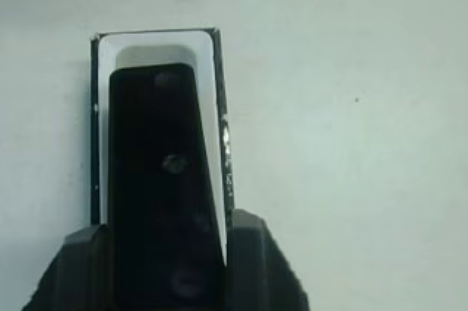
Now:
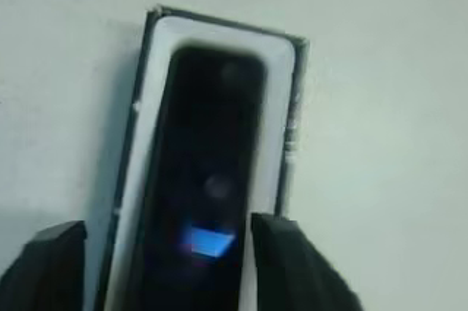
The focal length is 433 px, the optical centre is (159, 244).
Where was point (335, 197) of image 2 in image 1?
[285, 149]
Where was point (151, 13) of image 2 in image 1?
[94, 41]
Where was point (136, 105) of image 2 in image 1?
[96, 107]
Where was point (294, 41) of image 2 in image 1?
[209, 31]
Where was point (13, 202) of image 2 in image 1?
[20, 209]
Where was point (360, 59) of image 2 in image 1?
[280, 35]
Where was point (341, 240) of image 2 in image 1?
[298, 182]
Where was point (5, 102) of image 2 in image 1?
[2, 139]
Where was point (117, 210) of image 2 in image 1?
[91, 189]
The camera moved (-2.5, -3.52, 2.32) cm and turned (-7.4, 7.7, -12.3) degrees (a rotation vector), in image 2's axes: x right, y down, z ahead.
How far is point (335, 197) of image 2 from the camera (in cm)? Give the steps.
Match in image 1: (285, 149)
Lens distortion: small
Corrected for the turn = (285, 149) rotated by (7.4, -7.7, 12.3) degrees = (250, 116)
Disparity in x = 250 - 335 = -85 px
Pixels from centre = 250 - 159 = 91 px
Depth = (focal length · move right - pixels from centre · move ahead) / disparity = (433 · (-2.5) - 91 · 2.32) / (-85) = (-1082.5 - 211.12) / (-85) = -1293.62 / (-85) = 15.2 cm
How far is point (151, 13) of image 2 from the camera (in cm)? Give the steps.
Match in image 1: (94, 41)
Lens distortion: small
Corrected for the turn = (94, 41) rotated by (7.4, -7.7, 12.3) degrees = (82, -55)
Disparity in x = 82 - 151 = -69 px
Pixels from centre = 82 - 159 = -77 px
Depth = (focal length · move right - pixels from centre · move ahead) / disparity = (433 · (-2.5) - (-77) · 2.32) / (-69) = (-1082.5 - (-178.64)) / (-69) = -903.86 / (-69) = 13.1 cm
